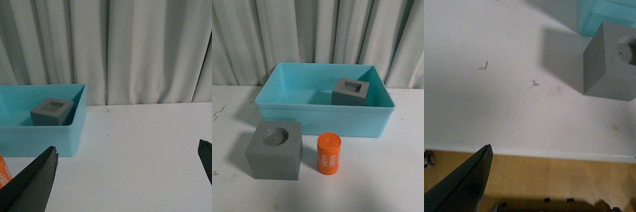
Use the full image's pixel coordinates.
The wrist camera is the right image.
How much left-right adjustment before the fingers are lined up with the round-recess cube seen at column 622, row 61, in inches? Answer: Around 4.0 in right.
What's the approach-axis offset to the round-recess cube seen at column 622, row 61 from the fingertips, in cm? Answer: 17.1 cm forward.
